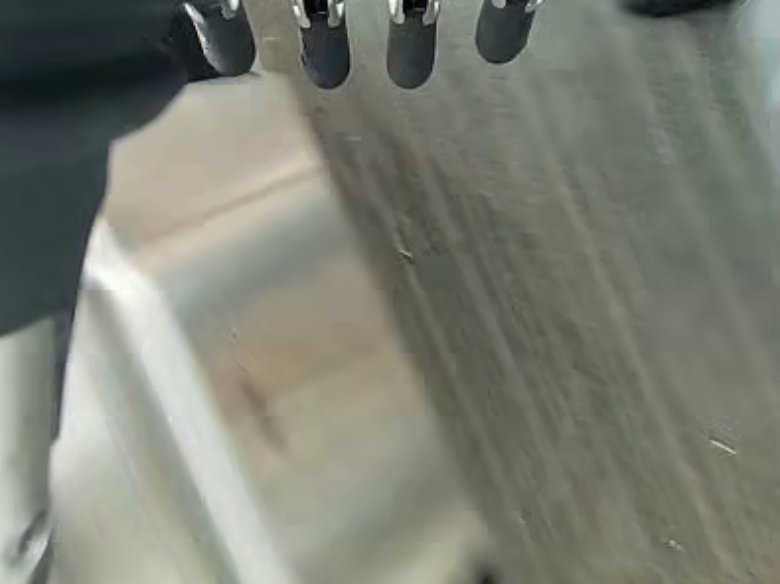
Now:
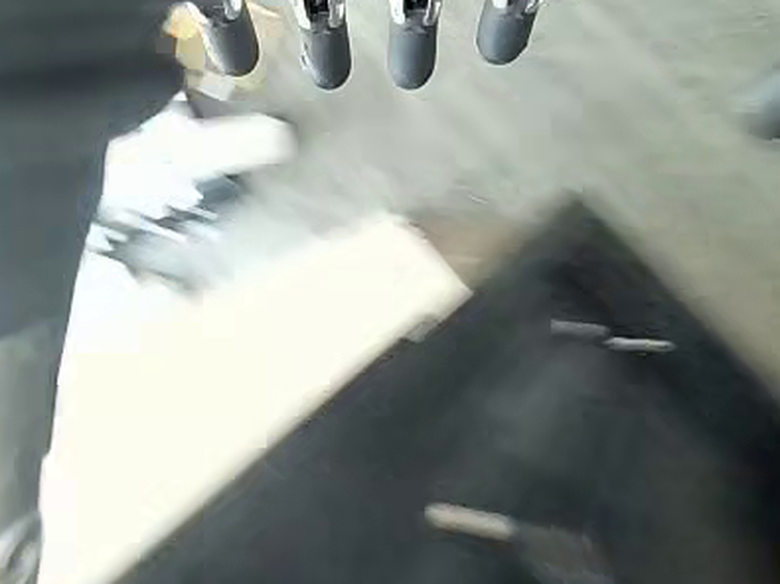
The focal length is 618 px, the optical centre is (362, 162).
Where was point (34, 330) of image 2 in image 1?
on the gripper
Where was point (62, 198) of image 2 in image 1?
on the gripper
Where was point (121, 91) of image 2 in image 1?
on the gripper
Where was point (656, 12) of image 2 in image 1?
out of view
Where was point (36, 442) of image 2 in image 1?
on the gripper
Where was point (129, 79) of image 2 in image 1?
on the gripper
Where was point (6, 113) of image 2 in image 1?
on the gripper
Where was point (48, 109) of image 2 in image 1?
on the gripper
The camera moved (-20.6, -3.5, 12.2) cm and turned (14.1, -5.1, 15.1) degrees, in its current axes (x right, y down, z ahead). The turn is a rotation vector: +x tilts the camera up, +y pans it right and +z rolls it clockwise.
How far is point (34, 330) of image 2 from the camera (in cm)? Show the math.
Same point in image 1: it moves with the camera, so can't triangulate
Depth by eye ~ 6.6 cm
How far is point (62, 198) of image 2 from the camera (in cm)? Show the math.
Same point in image 1: it moves with the camera, so can't triangulate
Depth by eye ~ 6.2 cm
